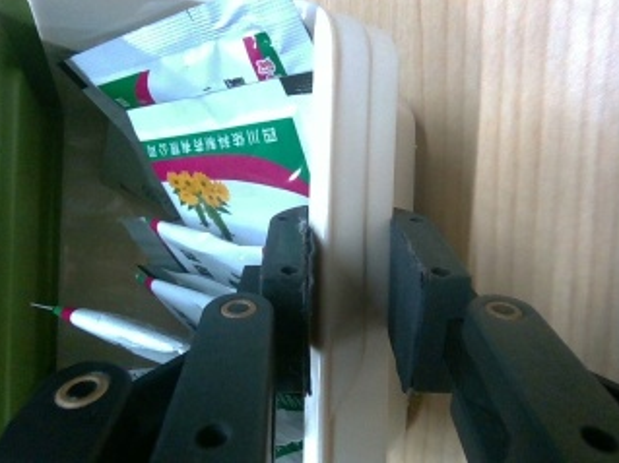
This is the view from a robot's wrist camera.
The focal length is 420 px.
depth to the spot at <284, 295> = 7 centimeters
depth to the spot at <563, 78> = 10 centimeters
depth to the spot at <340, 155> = 8 centimeters
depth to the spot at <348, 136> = 8 centimeters
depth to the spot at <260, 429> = 5 centimeters
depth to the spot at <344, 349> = 9 centimeters
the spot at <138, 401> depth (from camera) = 6 centimeters
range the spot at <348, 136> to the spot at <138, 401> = 6 centimeters
